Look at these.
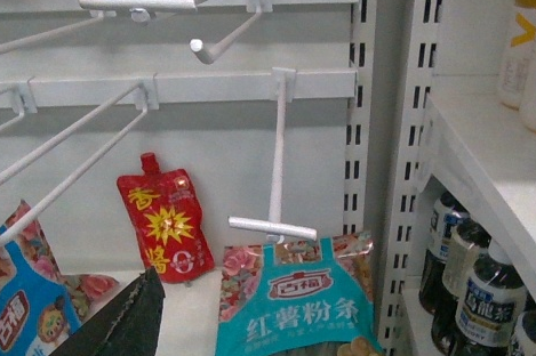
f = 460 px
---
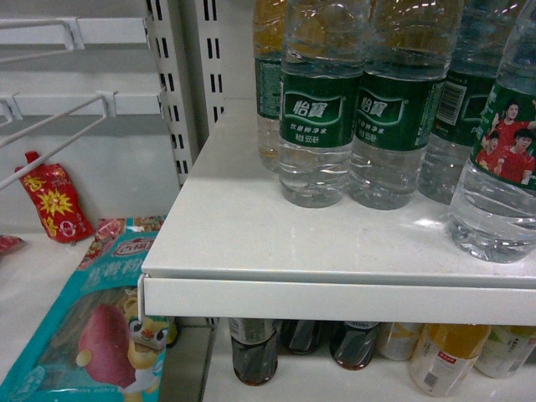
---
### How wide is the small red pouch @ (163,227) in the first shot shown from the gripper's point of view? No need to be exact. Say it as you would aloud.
Nine centimetres

